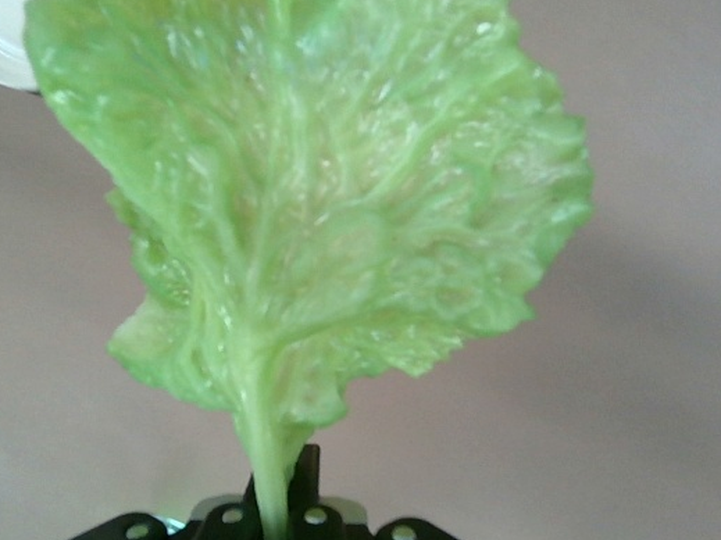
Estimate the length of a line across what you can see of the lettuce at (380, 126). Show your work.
Real size ≈ 9.0 cm
Endpoints: (145, 284), (517, 36)
Size in pixels = √((517 − 145)² + (284 − 36)²) = 447 px
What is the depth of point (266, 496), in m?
0.125
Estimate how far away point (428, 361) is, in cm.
12.5
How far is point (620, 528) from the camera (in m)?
0.516
